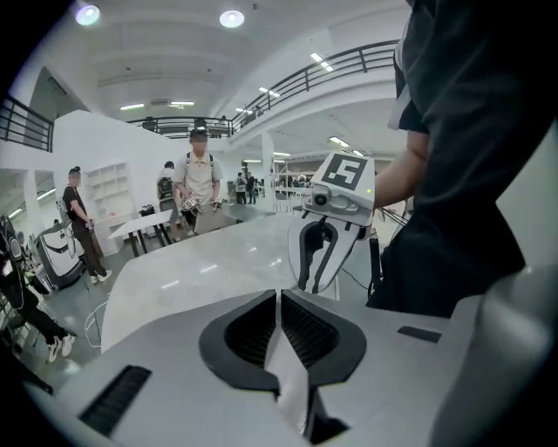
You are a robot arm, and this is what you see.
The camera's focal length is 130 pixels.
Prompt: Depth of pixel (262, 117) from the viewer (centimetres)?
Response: 311.2 centimetres

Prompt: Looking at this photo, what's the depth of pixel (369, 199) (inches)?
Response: 5.7 inches

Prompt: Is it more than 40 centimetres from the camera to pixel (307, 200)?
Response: no

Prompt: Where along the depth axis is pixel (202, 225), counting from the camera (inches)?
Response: 53.0 inches

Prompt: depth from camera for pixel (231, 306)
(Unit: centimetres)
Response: 8.0 centimetres

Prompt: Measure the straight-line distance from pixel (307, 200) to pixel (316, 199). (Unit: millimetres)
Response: 26 millimetres

